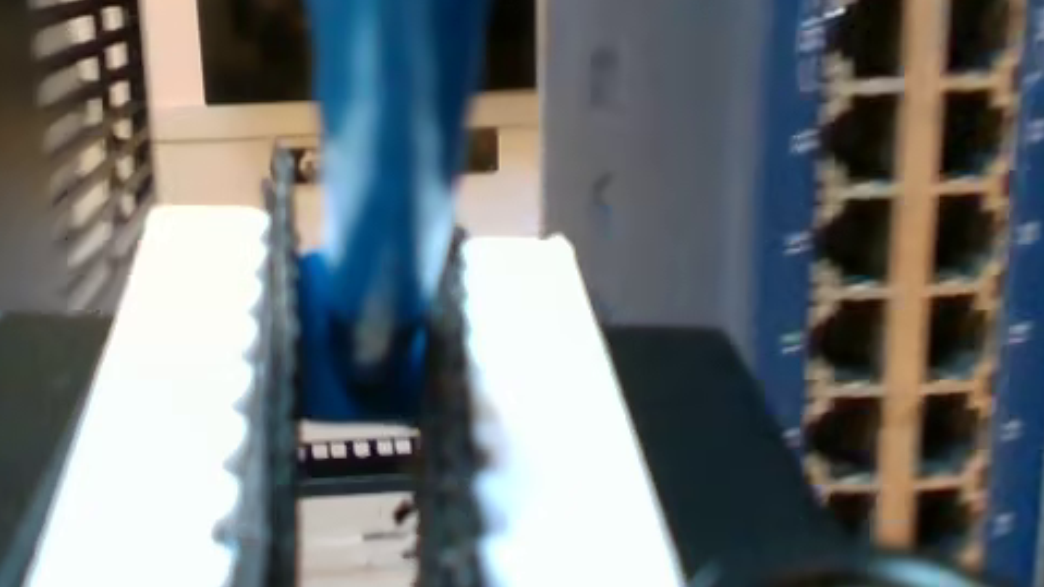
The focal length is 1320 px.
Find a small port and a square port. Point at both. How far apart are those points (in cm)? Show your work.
Small port: pixel (853, 243), depth ≈ 20.1 cm
Square port: pixel (979, 12), depth ≈ 19.0 cm
Offset across the image ≈ 3.5 cm
Depth offset = 20.1 − 19.0 = 1.1 cm
Total distance = √(offset across the image² + depth offset²) = √(3.5² + 1.1²) = 3.7 cm
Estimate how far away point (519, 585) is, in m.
0.07
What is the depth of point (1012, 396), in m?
0.20
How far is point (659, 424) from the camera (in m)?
0.08
